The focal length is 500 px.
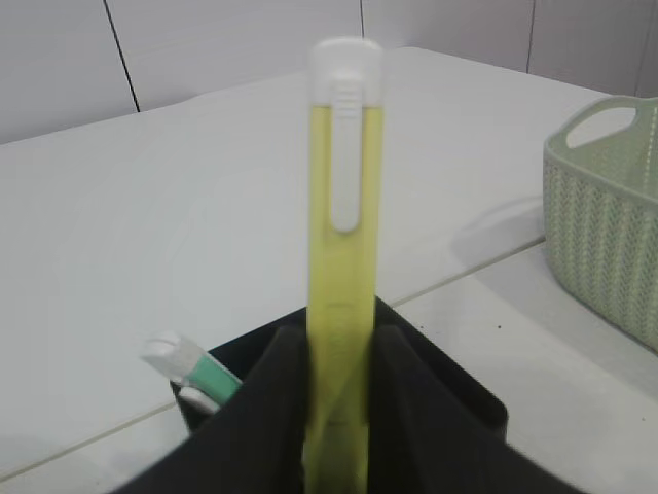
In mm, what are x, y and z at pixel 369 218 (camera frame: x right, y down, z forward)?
(8, -2, 101)

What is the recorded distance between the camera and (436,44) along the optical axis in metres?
0.978

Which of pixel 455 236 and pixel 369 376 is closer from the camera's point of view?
pixel 369 376

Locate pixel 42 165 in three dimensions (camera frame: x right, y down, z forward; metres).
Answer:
(-0.341, -0.077, 0.606)

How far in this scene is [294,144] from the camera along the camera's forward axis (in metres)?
0.585

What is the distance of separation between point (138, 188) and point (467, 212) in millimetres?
330

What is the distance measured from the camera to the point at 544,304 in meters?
0.319

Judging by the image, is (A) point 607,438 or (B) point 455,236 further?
(B) point 455,236

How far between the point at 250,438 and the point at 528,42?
1.189 metres

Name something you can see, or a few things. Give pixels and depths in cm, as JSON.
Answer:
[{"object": "grey-green basket", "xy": [607, 226], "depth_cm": 26.3}, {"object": "yellow knife", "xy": [343, 258], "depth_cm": 10.2}, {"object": "black pen holder", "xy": [469, 396], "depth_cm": 14.5}]

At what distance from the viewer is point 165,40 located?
0.749m

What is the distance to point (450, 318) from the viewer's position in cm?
31.7

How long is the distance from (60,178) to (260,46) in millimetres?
394

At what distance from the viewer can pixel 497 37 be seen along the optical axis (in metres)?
1.041

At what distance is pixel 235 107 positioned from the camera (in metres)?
0.725

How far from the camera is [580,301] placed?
31.8cm

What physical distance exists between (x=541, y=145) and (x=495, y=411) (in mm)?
440

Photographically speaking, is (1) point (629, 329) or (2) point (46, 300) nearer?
(1) point (629, 329)
